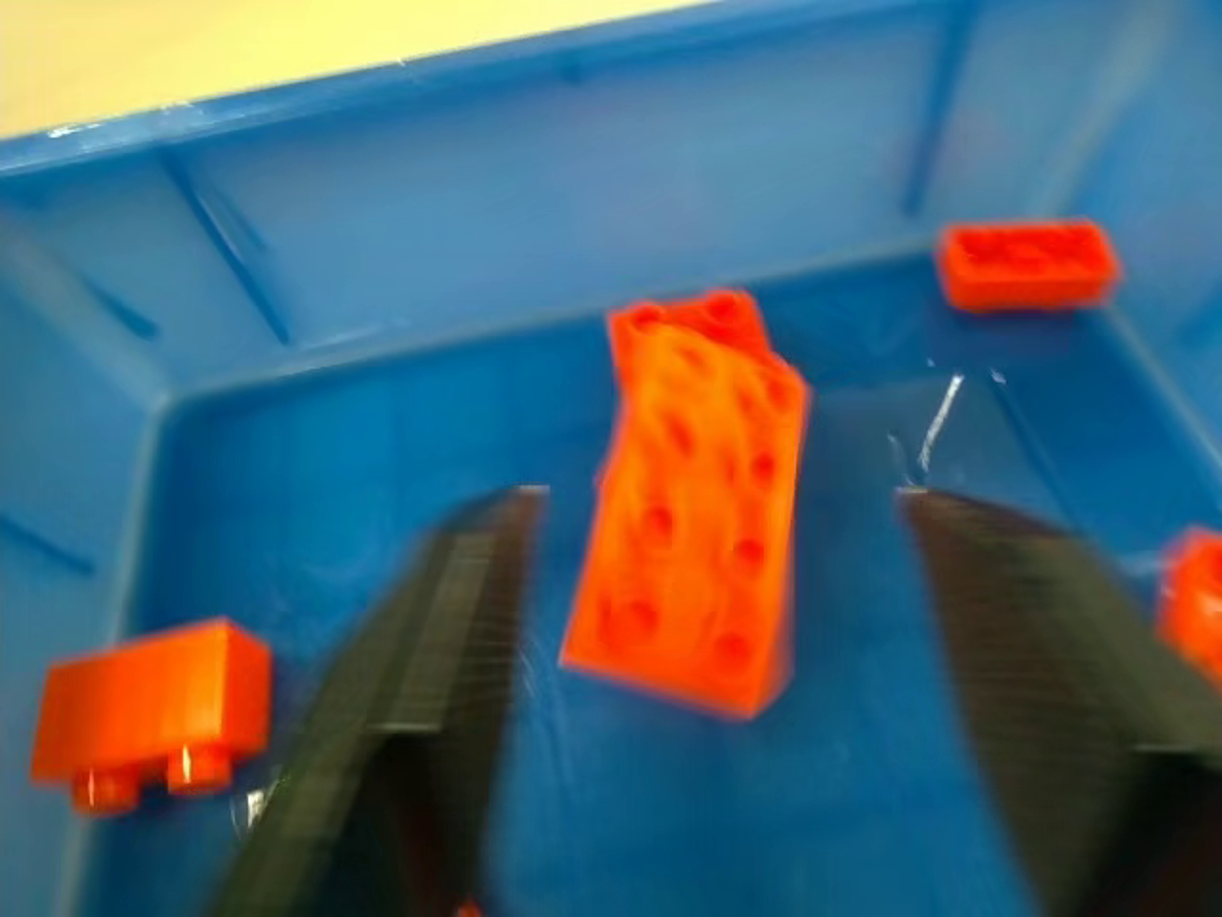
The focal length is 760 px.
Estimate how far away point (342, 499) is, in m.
0.170
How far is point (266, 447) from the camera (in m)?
0.180
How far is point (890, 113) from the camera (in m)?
0.166
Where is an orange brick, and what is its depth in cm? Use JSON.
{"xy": [697, 518], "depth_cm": 13.3}
